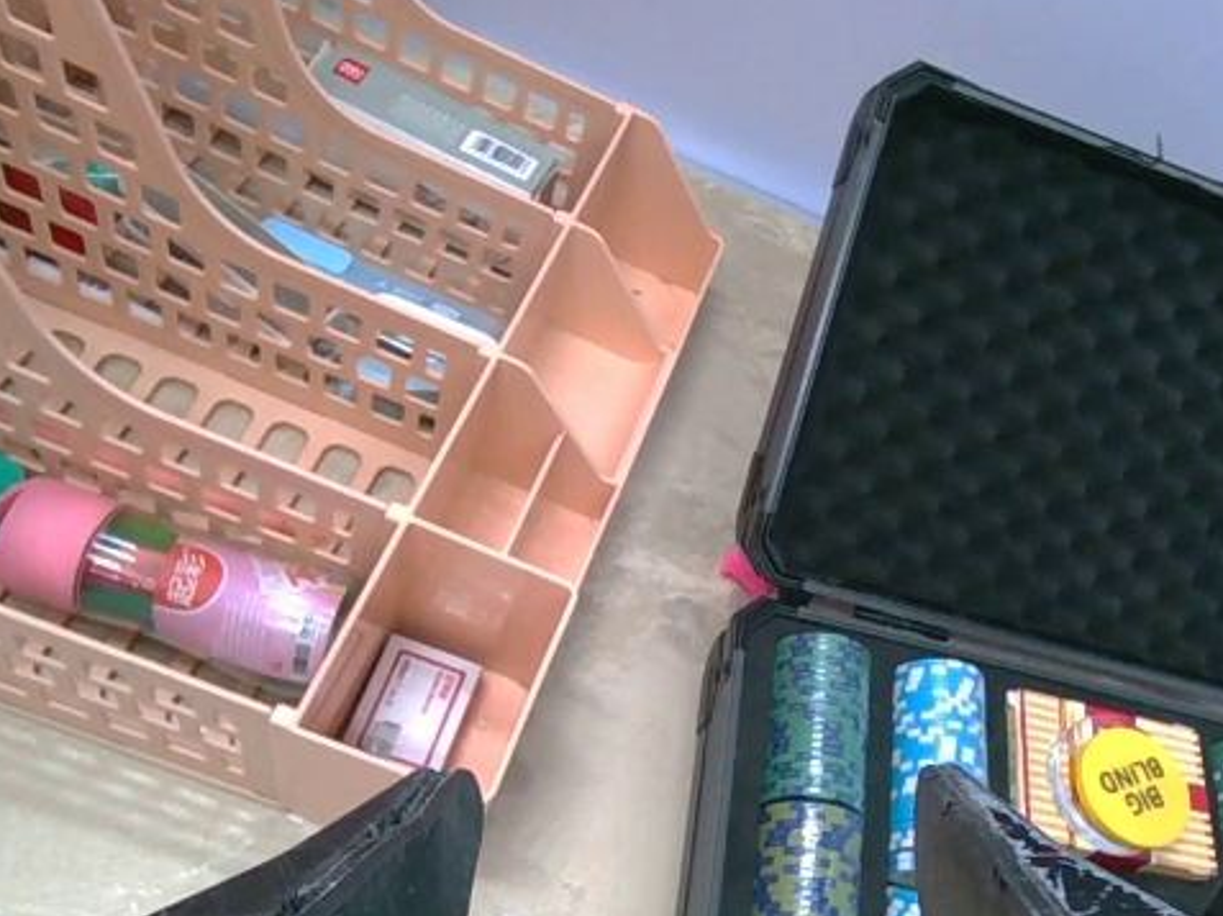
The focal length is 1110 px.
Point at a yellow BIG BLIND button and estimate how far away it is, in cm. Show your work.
Position in the image: (1129, 786)
Edges: (1086, 744), (1178, 837)
Size in the image = sqrt((1178 - 1086)^2 + (837 - 744)^2) = 131 px
True size: about 5.0 cm
Depth = focal length * true size / size in the image = 1110 * 5.0 / 131 = 42.4 cm
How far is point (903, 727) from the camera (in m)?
0.43
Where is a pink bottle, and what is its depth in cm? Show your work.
Position in the image: (80, 555)
Edges: (141, 629), (174, 532)
Size in the image = sqrt((174 - 141)^2 + (629 - 532)^2) = 102 px
True size: about 3.5 cm
Depth = focal length * true size / size in the image = 1110 * 3.5 / 102 = 38.1 cm
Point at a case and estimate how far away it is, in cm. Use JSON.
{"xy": [1144, 409], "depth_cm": 48.4}
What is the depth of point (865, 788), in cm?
41.1
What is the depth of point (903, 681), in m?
0.44
